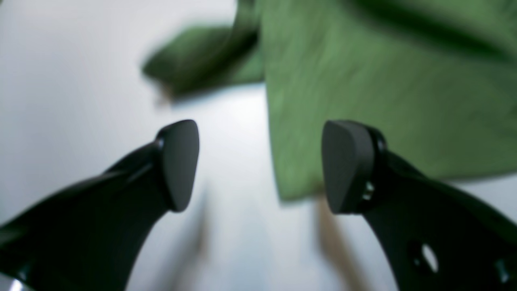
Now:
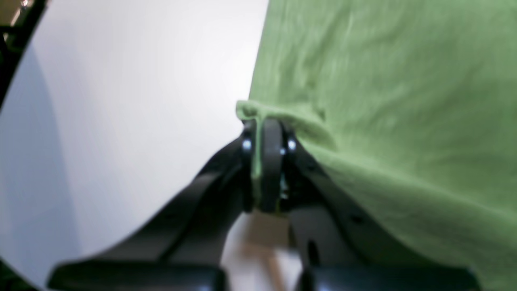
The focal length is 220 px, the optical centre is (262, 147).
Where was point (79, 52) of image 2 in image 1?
out of view
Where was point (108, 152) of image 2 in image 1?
out of view
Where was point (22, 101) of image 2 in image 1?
out of view
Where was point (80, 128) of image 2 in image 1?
out of view
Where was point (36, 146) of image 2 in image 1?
out of view
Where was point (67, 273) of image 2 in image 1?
on the gripper
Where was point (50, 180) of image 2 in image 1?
out of view
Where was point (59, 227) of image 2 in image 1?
out of view
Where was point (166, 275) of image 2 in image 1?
on the gripper
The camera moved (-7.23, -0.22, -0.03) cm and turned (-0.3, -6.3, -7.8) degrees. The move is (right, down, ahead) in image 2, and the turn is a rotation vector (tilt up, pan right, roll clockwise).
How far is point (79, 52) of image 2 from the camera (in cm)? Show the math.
Match in image 1: out of view, so can't triangulate
Depth by eye ≈ 22.2 cm
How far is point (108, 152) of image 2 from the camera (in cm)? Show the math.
Match in image 1: out of view, so can't triangulate
Depth by eye ≈ 18.9 cm
